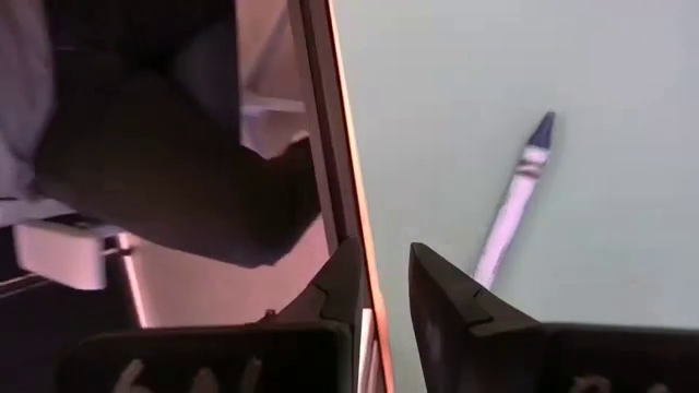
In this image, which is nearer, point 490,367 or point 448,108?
point 490,367

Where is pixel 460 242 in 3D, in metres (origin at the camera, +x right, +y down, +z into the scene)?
(0.046, 0.020, 0.154)

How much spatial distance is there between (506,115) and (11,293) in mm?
1299

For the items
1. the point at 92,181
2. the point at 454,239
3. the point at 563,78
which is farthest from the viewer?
the point at 92,181

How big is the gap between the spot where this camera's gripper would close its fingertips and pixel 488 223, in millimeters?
61

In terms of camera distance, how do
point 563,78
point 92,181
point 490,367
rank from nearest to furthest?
point 490,367 → point 563,78 → point 92,181

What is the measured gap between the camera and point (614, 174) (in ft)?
0.416

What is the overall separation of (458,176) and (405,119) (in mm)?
33

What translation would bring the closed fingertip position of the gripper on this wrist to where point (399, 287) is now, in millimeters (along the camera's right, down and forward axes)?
(11, 25, 60)

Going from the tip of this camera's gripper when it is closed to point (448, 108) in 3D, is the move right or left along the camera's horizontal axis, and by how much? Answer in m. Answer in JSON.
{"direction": "right", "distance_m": 0.028}

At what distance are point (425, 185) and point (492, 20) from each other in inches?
2.71

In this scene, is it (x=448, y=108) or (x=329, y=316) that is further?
(x=448, y=108)

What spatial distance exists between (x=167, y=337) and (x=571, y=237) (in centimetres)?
14.5

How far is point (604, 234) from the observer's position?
0.132 m

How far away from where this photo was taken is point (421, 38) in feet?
0.471

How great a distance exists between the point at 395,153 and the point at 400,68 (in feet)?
0.118

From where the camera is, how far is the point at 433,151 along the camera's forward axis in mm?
150

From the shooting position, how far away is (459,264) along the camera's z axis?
0.517ft

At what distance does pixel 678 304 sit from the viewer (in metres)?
0.127

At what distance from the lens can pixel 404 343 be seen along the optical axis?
17.3 cm

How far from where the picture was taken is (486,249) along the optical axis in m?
0.150

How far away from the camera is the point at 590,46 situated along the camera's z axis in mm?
122

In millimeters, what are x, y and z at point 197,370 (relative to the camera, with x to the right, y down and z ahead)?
(-16, 17, 35)

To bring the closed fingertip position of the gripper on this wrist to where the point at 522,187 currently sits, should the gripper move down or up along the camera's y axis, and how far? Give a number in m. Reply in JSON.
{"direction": "up", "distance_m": 0.023}

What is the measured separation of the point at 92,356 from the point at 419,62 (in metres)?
0.143

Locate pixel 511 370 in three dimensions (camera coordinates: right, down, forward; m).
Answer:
(0.024, 0.026, 0.053)

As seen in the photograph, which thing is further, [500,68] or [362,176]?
[362,176]
